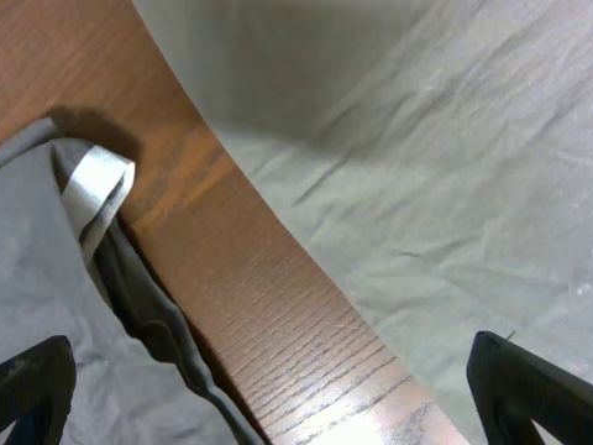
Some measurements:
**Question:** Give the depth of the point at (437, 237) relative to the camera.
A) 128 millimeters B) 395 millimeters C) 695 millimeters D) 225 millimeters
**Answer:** D

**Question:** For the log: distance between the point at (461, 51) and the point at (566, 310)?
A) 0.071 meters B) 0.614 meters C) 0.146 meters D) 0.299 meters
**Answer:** C

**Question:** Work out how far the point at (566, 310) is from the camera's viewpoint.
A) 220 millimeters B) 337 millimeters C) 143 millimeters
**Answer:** A

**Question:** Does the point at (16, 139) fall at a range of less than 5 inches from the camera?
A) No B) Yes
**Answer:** A

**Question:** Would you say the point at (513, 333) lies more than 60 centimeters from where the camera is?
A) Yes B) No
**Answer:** B

